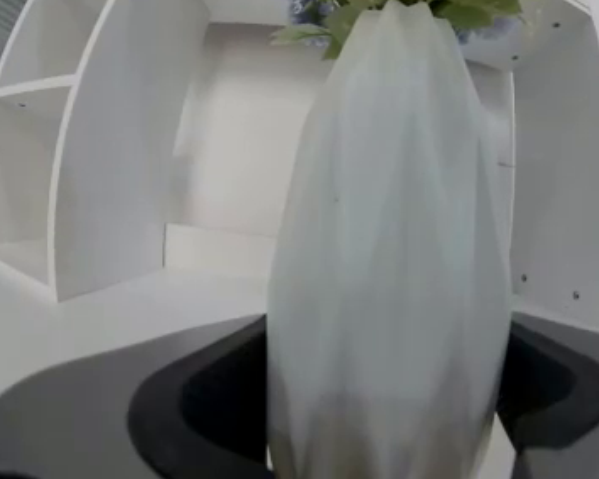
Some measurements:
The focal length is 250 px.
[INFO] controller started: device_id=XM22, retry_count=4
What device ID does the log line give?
The device ID is XM22.
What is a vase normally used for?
Holding flowers
How much is the distance from the surface at 418,207 to the white faceted vase at 390,322? (in cm) Tell me briefly.
About 3.6 cm, straight-line.
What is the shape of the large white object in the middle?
Tall and faceted, narrowing toward the top
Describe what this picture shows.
A white faceted vase with purplish-blue flowers and green leaves stands close to the camera between dark gripper fingers, with white shelving behind it.
Depth to the surface at 422,224, please. (in cm) Tell me briefly.
Close to 7.0 cm.
